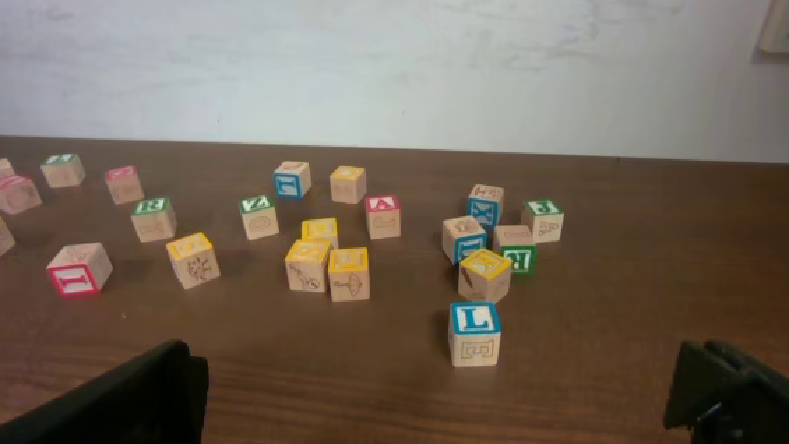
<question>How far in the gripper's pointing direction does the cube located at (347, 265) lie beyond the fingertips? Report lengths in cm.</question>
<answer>23.1 centimeters</answer>
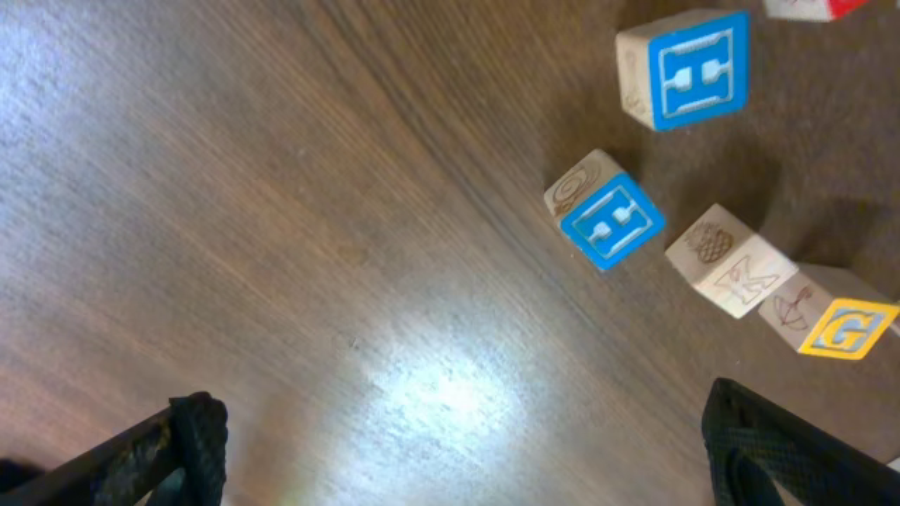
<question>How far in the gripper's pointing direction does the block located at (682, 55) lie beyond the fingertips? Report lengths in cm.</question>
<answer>8.2 centimeters</answer>
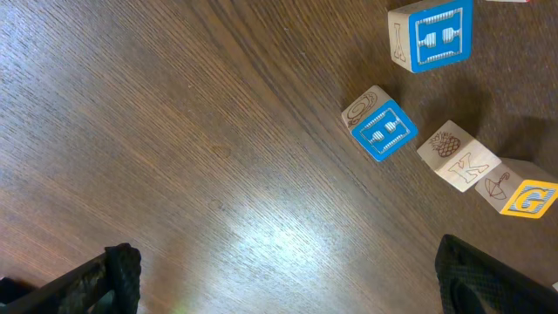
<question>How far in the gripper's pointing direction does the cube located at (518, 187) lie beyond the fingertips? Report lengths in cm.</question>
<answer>8.8 centimeters</answer>
